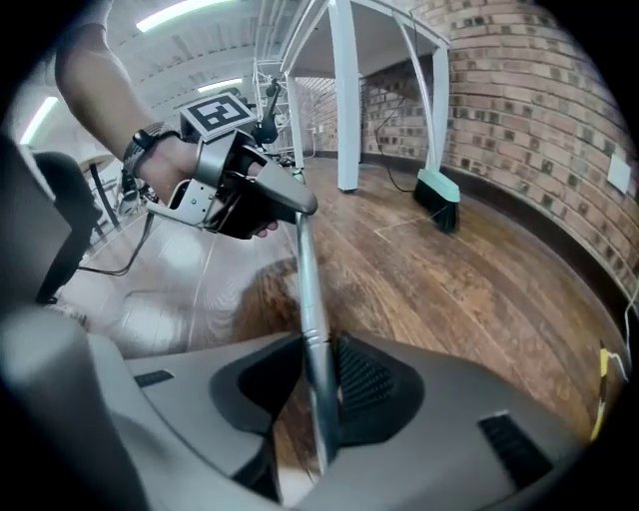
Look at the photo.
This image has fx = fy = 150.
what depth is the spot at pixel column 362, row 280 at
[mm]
about 205 millimetres
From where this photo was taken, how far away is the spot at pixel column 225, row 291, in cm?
about 20.3 centimetres
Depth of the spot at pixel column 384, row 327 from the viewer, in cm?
about 15.0 centimetres
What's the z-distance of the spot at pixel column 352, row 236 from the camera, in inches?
about 11.5 inches
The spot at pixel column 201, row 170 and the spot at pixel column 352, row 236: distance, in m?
about 0.258 metres
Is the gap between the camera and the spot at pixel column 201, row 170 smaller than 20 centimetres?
yes
